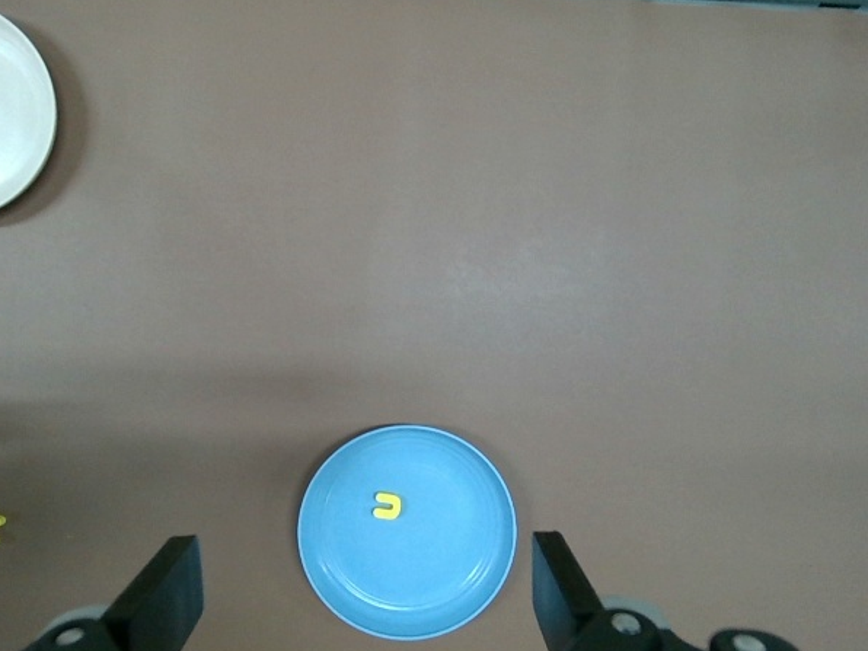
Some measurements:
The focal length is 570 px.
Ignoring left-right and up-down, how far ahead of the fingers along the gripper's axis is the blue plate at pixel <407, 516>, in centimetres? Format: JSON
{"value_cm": 34.8}
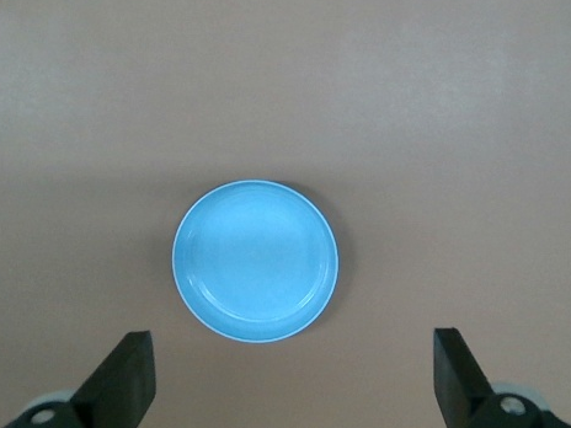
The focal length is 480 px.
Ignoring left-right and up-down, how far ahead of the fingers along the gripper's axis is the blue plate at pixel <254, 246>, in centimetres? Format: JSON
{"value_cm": 41.0}
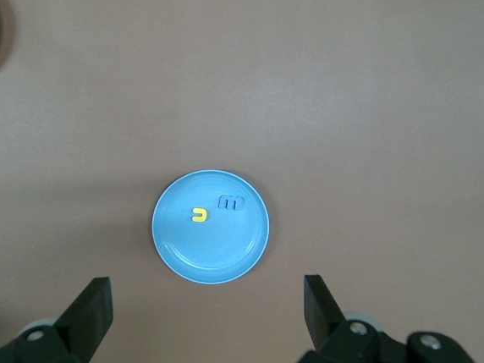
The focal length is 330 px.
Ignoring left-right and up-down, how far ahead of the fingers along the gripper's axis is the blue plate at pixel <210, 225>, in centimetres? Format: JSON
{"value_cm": 39.9}
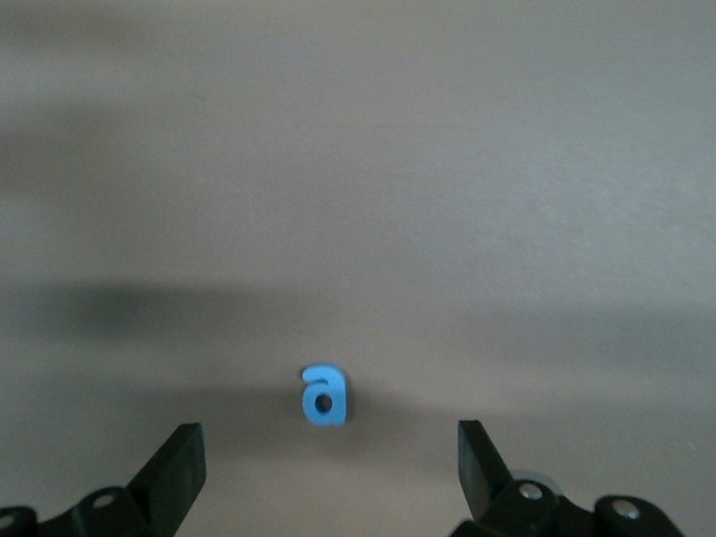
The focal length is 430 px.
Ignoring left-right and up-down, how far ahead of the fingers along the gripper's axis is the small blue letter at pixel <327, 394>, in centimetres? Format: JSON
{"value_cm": 7.7}
